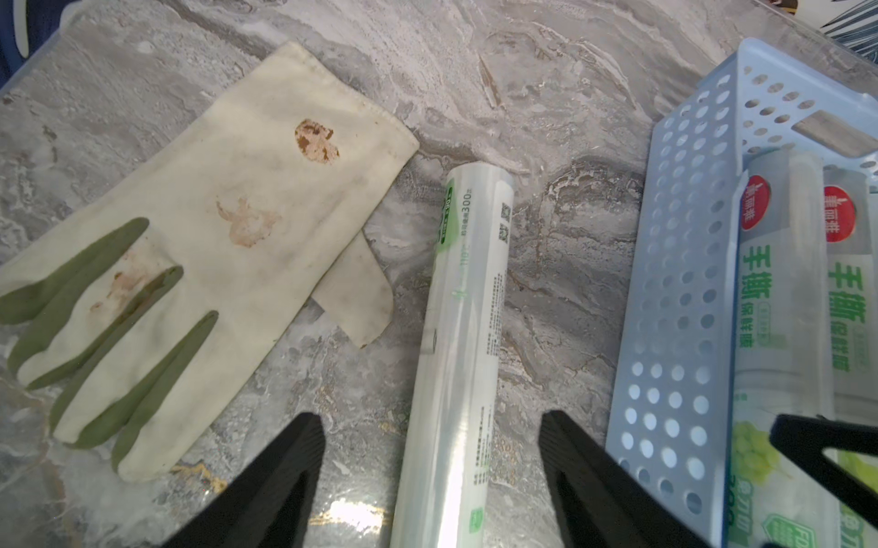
Relative position in the image: is the plastic wrap roll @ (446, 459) right or left of the light blue basket @ (736, 120)?
Answer:
left
To land on the plastic wrap roll, should the light blue basket @ (736, 120) move up or down on screen?
Answer:
down
